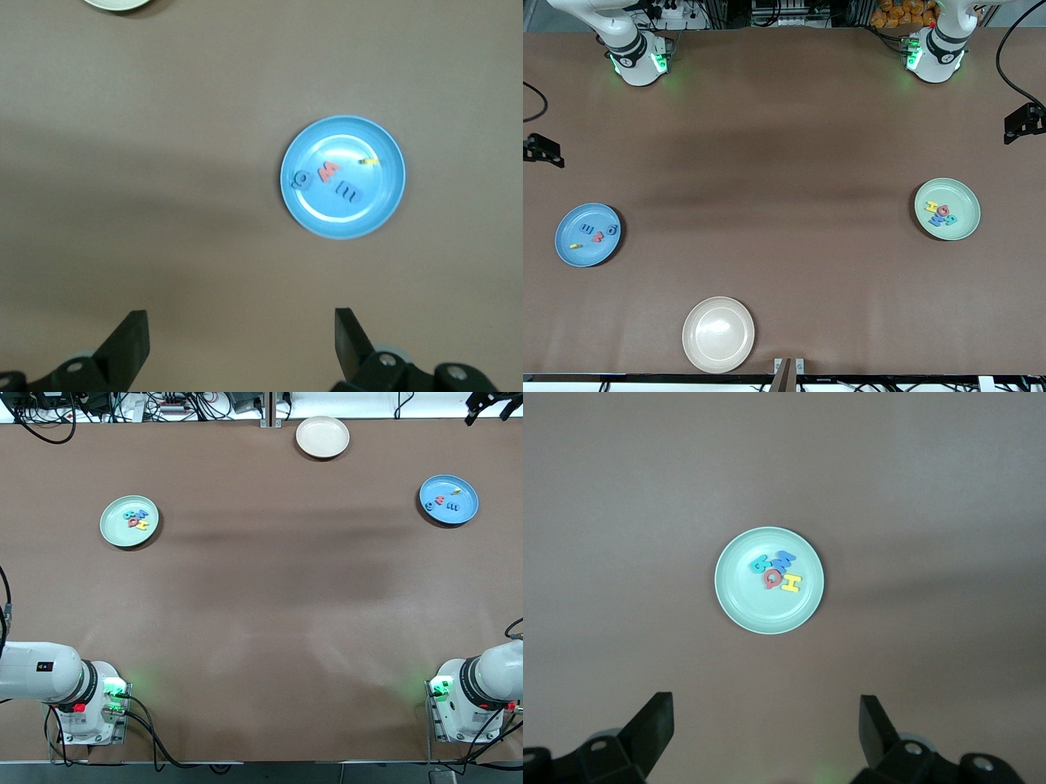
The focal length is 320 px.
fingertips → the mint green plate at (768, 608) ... 447 millimeters
